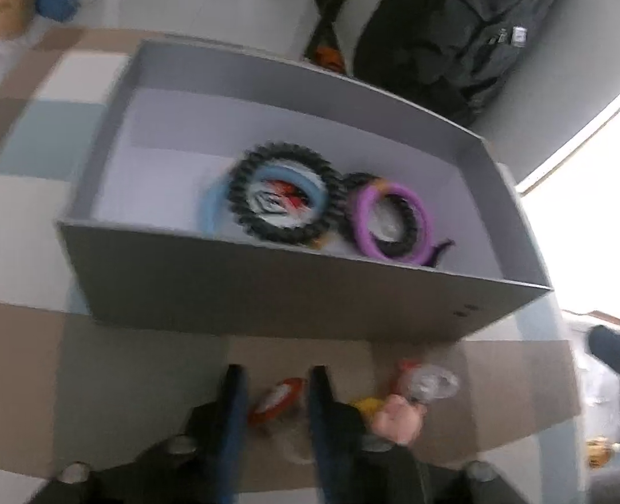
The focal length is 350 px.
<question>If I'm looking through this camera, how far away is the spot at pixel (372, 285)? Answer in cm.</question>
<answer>Depth: 10.3 cm.</answer>
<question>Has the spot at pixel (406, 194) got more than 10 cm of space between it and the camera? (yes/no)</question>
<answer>Yes</answer>
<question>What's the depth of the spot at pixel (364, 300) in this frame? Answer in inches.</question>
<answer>About 4.5 in from the camera.</answer>
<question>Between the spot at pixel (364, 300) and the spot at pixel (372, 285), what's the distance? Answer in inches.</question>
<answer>They're about 0.5 in apart.</answer>
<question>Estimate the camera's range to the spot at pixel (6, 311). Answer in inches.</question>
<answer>Maybe 3.7 in.</answer>
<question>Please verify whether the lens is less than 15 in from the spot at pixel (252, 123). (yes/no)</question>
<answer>Yes</answer>
